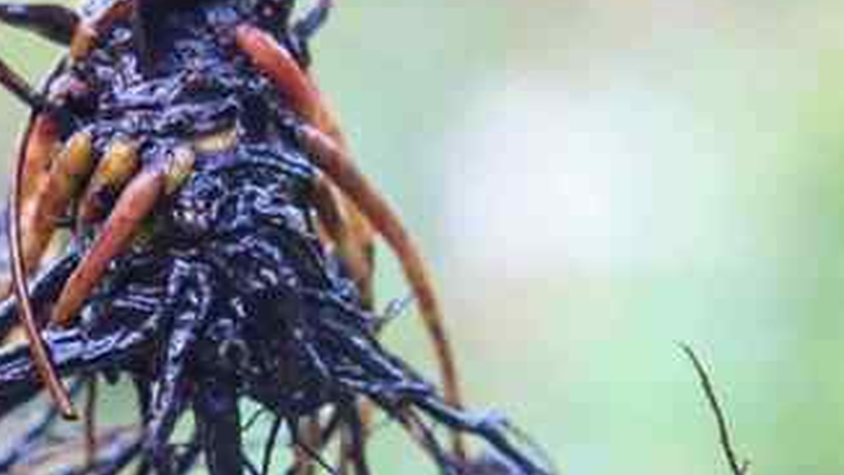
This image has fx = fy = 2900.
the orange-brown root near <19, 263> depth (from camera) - 22 centimetres.
